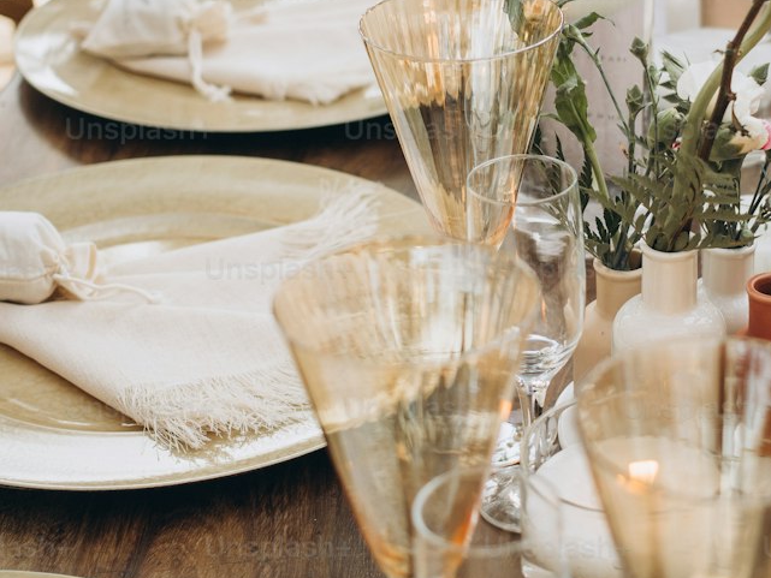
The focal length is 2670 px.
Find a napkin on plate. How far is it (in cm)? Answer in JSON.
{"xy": [244, 41], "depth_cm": 161.5}
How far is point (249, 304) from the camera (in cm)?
133.7
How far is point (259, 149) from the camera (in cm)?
153.1
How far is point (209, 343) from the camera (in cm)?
130.2
